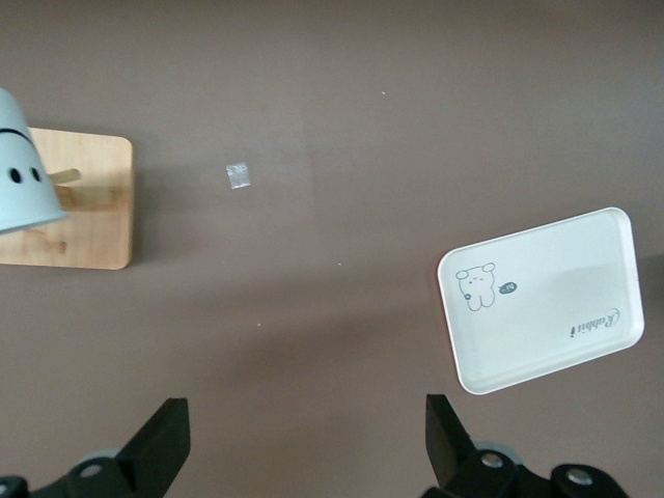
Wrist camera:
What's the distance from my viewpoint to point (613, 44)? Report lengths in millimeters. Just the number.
570
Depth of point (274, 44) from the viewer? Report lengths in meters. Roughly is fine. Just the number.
0.50
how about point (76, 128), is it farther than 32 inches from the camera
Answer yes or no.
no
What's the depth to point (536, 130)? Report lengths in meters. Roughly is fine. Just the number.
0.56
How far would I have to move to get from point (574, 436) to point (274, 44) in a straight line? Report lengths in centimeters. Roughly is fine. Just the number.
72
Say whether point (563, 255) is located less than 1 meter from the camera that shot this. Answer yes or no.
yes
